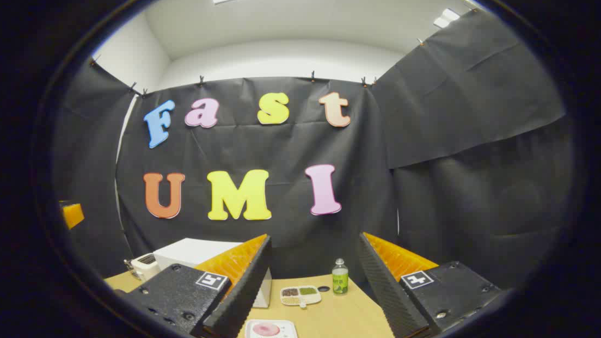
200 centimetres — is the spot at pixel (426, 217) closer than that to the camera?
yes
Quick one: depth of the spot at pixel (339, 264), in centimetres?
About 53.0 centimetres.
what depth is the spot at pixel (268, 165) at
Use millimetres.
Looks like 917 millimetres.
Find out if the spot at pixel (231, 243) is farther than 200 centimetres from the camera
no
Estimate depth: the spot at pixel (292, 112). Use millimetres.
992 millimetres.
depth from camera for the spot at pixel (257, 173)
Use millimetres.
895 millimetres from the camera.
